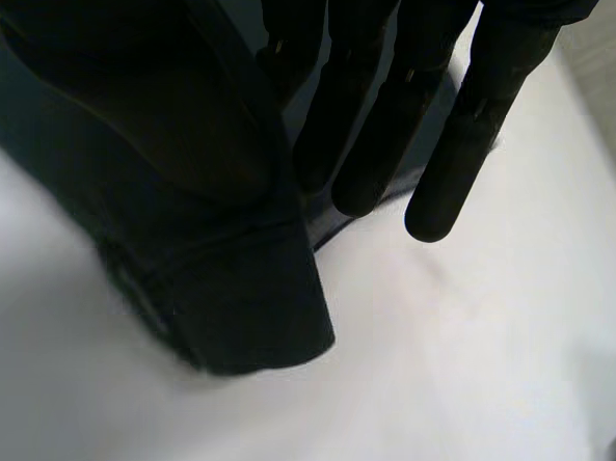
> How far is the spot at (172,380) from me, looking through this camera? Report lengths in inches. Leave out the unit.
6.7
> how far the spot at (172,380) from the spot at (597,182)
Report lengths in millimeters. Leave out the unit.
649
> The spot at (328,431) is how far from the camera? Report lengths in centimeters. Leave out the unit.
20.3
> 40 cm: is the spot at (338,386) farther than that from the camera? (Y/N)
N.
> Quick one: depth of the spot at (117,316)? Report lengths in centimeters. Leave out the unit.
16.8
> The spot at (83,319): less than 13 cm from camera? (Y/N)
N.
